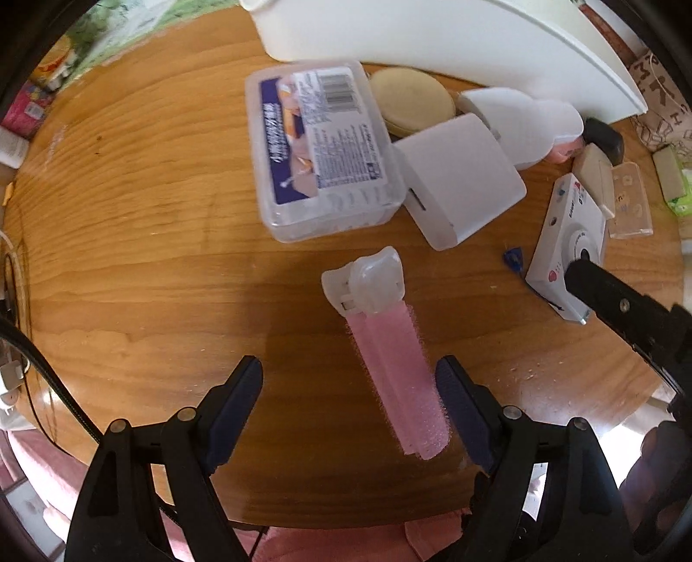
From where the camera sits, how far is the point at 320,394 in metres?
0.131

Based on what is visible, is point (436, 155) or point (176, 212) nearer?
point (436, 155)

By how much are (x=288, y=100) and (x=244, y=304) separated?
10.2 cm

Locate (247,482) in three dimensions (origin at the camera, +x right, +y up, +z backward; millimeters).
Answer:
(-64, -125, -128)

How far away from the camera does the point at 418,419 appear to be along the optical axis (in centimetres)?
11.1

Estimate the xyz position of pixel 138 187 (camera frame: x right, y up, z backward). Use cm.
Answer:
(-13.5, 6.6, -12.3)

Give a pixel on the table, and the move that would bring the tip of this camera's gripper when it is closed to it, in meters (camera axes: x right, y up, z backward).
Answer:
[130,216], offset (-0.138, 0.081, 0.008)

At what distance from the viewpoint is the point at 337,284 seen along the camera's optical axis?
0.325 feet

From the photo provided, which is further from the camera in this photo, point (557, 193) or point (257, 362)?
point (557, 193)

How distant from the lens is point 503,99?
0.345 ft

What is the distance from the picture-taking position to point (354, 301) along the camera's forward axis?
0.098 metres

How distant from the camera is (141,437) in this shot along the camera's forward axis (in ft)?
0.183

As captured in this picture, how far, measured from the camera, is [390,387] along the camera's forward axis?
110 mm

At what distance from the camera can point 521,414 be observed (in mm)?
67

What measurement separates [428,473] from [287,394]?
0.106 meters

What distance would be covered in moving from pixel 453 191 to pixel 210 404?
126 mm

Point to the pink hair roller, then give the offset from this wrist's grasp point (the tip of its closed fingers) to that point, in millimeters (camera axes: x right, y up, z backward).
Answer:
(396,367), offset (21, 1, 21)

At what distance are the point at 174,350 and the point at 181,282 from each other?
0.040 metres

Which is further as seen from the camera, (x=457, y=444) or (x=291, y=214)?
(x=457, y=444)
